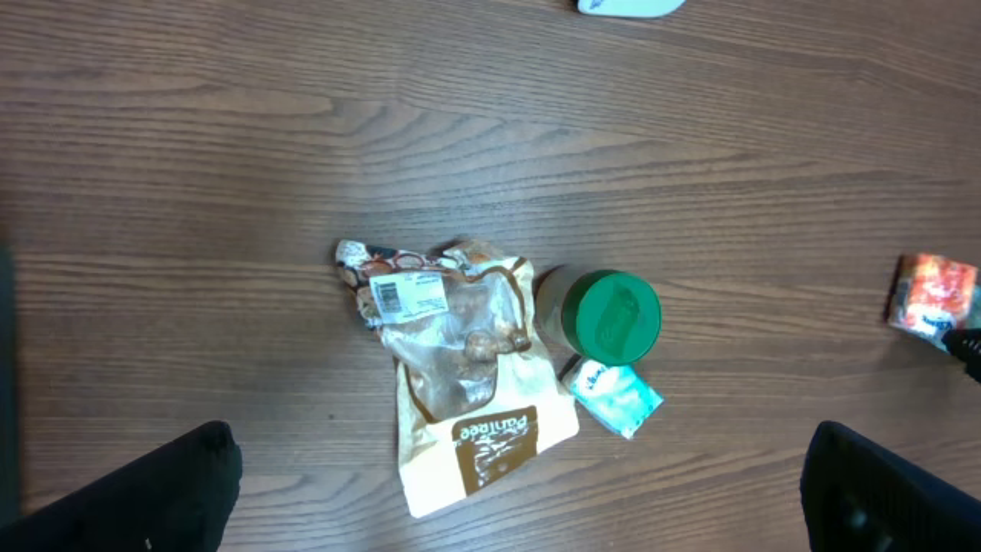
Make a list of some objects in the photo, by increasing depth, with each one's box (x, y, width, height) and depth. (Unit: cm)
1. jar with green lid: [536, 265, 125, 101]; 34.2 cm
2. clear plastic snack bag: [336, 241, 242, 276]; 36.6 cm
3. white blue plastic object: [563, 359, 101, 81]; 40.8 cm
4. small red packet: [887, 253, 91, 90]; 48.3 cm

